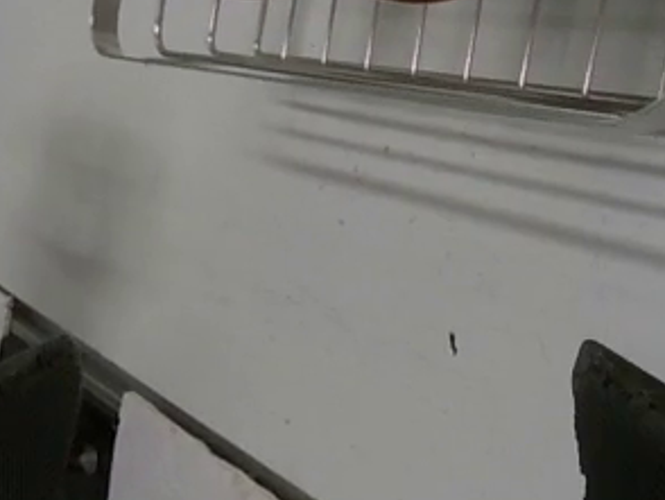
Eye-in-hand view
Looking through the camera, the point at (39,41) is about 29.1 inches away.
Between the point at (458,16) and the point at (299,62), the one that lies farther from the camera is the point at (299,62).
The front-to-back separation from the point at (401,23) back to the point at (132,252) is 6.9 inches.
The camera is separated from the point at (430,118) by 16.2 inches.
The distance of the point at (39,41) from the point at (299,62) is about 13.8 inches.
